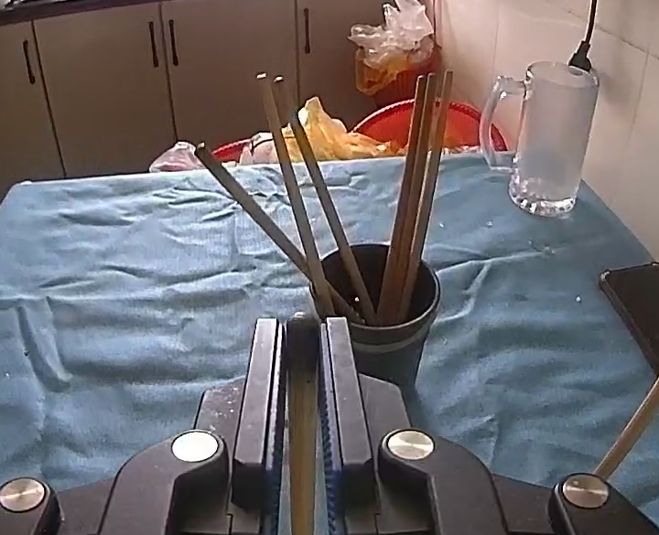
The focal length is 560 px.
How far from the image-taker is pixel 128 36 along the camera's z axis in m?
1.373

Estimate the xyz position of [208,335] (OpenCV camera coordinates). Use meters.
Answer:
(-0.099, 0.057, 0.454)

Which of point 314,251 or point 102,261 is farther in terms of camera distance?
point 102,261

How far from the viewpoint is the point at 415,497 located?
0.077 meters

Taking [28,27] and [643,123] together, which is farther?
[28,27]

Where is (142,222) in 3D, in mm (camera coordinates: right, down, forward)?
(-198, -45, 575)

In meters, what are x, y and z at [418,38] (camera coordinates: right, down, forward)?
(0.219, -0.541, 1.256)

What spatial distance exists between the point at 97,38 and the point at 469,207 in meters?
1.224

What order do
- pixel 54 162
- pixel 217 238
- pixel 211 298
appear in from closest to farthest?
pixel 211 298, pixel 217 238, pixel 54 162

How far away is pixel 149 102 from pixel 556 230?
1281 mm

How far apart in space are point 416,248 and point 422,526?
30.3 cm

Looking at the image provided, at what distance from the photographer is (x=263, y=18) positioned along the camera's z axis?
1.417 metres

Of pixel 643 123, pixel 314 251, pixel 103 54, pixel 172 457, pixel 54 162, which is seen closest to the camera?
pixel 172 457

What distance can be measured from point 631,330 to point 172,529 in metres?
0.481

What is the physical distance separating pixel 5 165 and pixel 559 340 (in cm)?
167.3

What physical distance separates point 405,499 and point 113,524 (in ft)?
0.134

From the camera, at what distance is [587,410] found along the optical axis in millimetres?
392

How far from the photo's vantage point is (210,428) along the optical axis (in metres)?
0.091

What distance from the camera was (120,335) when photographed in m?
0.447

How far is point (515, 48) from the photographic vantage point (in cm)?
97.6

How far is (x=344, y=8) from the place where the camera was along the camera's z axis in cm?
143.3

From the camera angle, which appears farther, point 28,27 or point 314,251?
point 28,27

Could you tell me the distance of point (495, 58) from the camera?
3.495 feet
